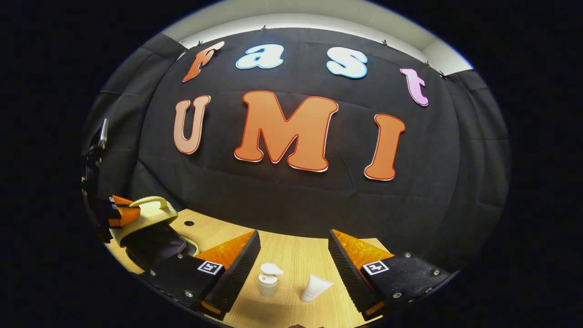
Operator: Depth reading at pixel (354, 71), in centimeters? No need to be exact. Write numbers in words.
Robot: forty-four centimetres
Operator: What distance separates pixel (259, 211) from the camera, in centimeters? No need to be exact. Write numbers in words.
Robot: sixty-one centimetres
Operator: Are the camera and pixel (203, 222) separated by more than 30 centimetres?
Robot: yep
